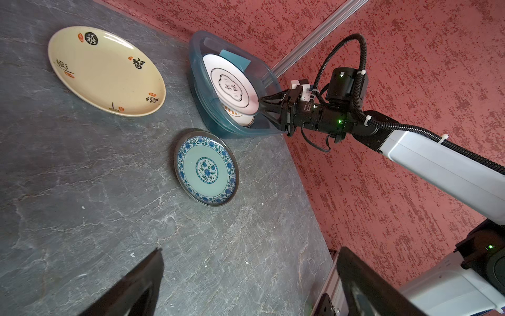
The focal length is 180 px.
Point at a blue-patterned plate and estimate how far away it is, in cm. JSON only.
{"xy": [204, 159], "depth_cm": 37.2}
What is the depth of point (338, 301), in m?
0.541
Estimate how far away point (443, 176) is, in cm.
25.8
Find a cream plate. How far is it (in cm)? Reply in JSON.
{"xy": [106, 70], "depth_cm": 29.3}
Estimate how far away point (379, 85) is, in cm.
57.8
